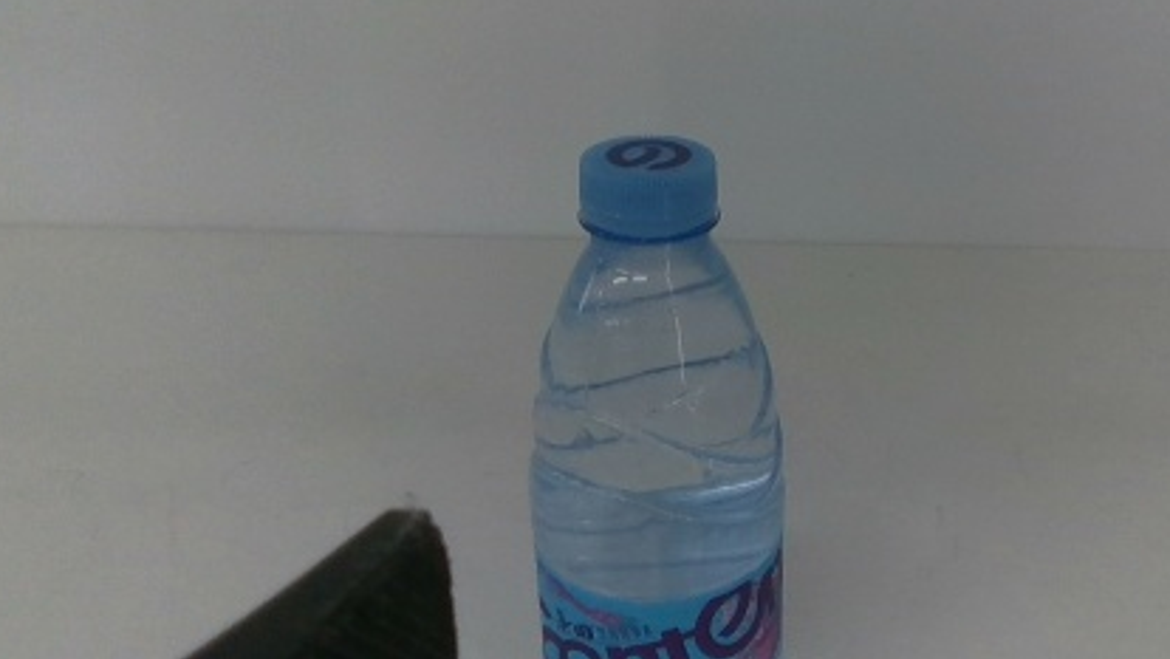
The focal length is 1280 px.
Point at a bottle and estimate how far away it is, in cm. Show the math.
Location: (654, 411)
Endpoints: (535, 452), (781, 452)
Span in pixels = 781 - 535 = 246 px
Physical span ≈ 6.3 cm
Depth = focal length × physical span / span in pixels = 1280 × 6.3 / 246 = 32.8 cm
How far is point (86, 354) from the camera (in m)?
0.532
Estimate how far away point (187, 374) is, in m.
0.523
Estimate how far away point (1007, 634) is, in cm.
40.8
